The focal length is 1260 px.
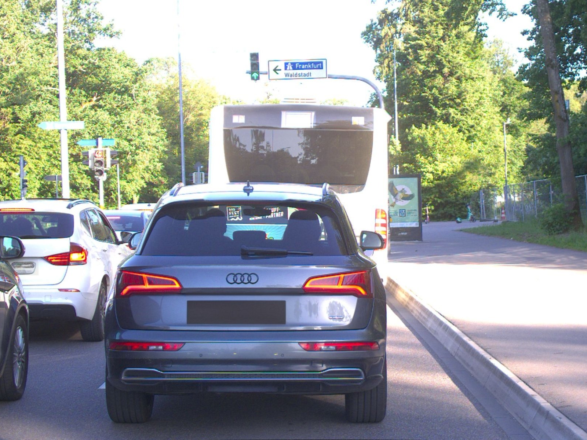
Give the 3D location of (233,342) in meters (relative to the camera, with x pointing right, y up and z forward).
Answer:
(-0.37, -0.74, 7.71)

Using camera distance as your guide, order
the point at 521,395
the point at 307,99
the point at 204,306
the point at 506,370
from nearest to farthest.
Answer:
the point at 204,306, the point at 521,395, the point at 506,370, the point at 307,99

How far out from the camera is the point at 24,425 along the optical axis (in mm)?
8643

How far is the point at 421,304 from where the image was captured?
1789 centimetres

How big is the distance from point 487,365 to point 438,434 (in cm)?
325

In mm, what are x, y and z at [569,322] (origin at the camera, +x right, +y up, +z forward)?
(2992, -1101, 13609)

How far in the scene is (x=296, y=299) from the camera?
25.2 feet

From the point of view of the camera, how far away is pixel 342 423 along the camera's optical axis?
787 cm

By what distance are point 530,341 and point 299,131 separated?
6.14 metres

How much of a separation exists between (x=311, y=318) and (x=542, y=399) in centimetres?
200

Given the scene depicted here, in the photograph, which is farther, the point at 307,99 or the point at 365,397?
the point at 307,99

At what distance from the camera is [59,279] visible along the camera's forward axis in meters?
13.0

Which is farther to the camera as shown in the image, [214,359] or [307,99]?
[307,99]

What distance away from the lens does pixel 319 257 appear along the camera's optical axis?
785cm

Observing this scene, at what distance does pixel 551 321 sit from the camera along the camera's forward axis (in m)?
13.7

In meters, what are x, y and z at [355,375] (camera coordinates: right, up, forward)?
(0.38, -0.95, 7.69)

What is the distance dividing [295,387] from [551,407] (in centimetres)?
189

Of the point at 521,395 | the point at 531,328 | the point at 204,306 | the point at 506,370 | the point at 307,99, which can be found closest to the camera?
the point at 204,306

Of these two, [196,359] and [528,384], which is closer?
[196,359]

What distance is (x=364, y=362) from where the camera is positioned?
7698mm

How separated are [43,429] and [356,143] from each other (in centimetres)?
929

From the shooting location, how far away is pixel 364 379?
7620mm

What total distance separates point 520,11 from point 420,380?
3444 cm
